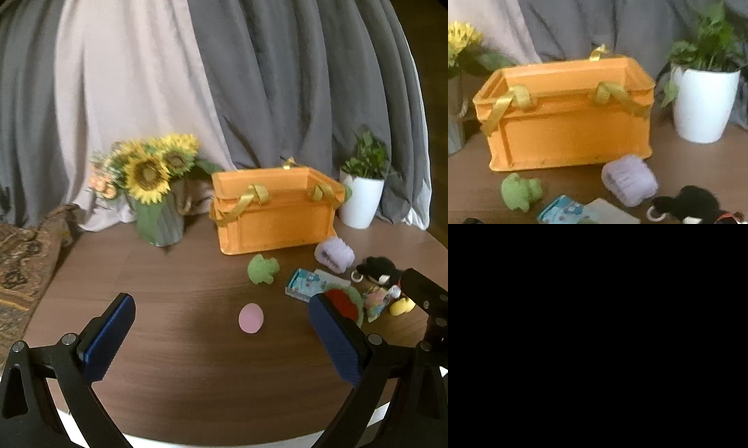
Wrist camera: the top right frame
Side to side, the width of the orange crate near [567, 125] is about 27.4 centimeters.
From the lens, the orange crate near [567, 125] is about 44.8 centimeters away.
